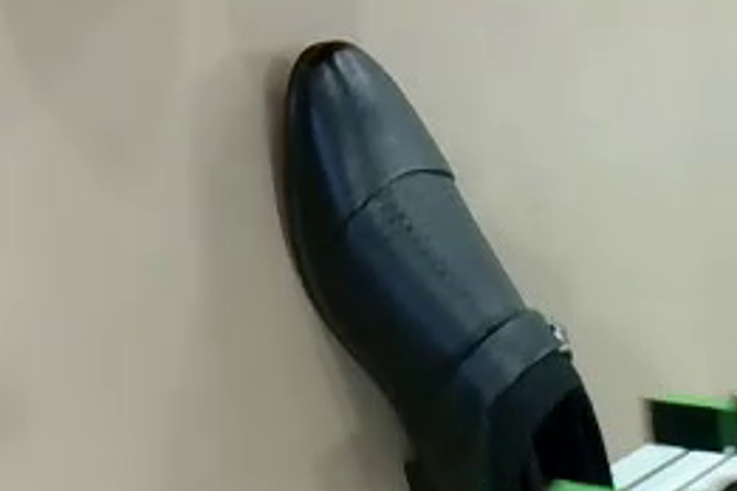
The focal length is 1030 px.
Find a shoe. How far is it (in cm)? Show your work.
Position in the image: (408, 286)
Edge pixels: (360, 363), (515, 289)
Apparent span = √((515 − 360)² + (363 − 289)²) = 172 px
Real span ≈ 7.4 cm
Distance from the camera = focal length × real span ÷ apparent span = 1030 × 7.4 ÷ 172 = 44.3 cm
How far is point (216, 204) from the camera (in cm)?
41.5
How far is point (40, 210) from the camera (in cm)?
36.0
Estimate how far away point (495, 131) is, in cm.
52.5
